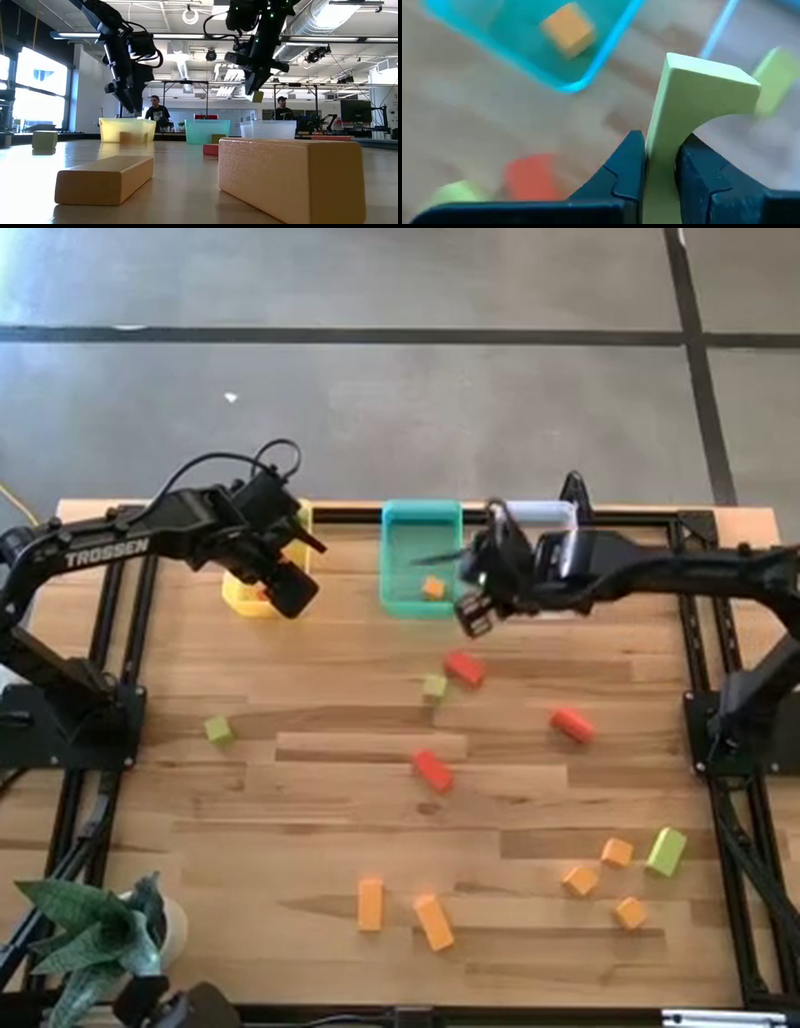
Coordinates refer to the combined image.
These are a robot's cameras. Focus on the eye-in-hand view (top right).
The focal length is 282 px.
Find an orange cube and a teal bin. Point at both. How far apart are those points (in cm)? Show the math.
Orange cube: pixel (565, 28), depth ≈ 22.5 cm
Teal bin: pixel (608, 41), depth ≈ 25.9 cm
Difference across the image ≈ 3.2 cm
Depth difference = 25.9 − 22.5 = 3.4 cm
Distance = √(difference across the image² + depth difference²) = √(3.2² + 3.4²) = 4.7 cm
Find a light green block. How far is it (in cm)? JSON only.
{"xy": [693, 114], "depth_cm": 8.2}
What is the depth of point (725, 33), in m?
0.265
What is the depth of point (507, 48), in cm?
25.1
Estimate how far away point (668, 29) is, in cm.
26.4
